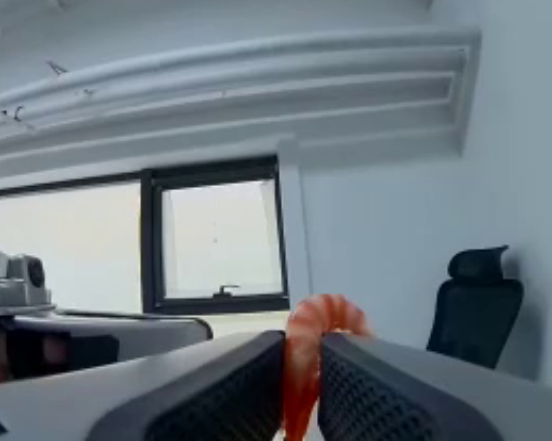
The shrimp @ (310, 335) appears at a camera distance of 0.1m.
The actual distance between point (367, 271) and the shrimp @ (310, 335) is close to 1.6m.
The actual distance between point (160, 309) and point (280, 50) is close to 1.7m.
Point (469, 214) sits 1.6m from the camera.
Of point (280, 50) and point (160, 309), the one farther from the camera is point (160, 309).
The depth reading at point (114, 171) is 2.1m.
